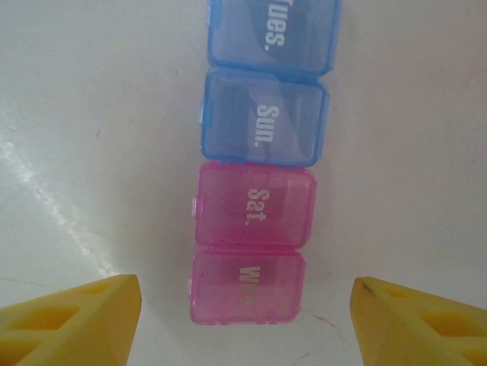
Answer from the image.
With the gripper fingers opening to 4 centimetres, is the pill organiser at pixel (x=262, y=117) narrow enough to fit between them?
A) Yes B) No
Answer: A) Yes
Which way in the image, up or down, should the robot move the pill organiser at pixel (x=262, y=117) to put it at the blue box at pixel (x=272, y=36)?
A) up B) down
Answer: A) up
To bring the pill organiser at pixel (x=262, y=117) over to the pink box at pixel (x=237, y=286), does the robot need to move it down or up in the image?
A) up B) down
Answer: B) down
